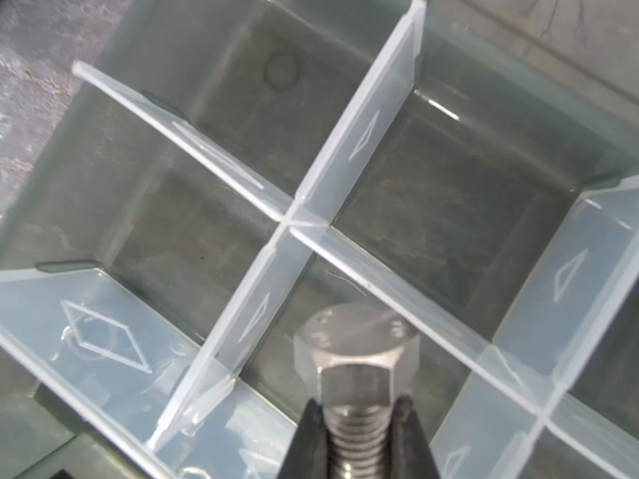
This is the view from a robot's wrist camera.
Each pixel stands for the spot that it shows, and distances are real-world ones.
Length of the straight line joining the point at (156, 199) and the point at (105, 284)? Straight line: 3.6 cm.
Give an estimate of the distance between the point at (530, 212) and the point at (514, 397). 7.2 cm or so.
The point at (85, 390) is how far from the camera? The depth is 11.1 cm.
Are the camera and the point at (514, 397) less than 17 cm apart? Reply YES or NO. YES
Let me know whether the point at (530, 212) is farther from the camera than 9 cm. Reply YES or NO. YES
Tell me if the point at (105, 284) is beyond 8 cm from the camera. Reply YES or NO. YES
The point at (156, 199) and the point at (64, 172): which is further from the camera? I'd go with the point at (156, 199).
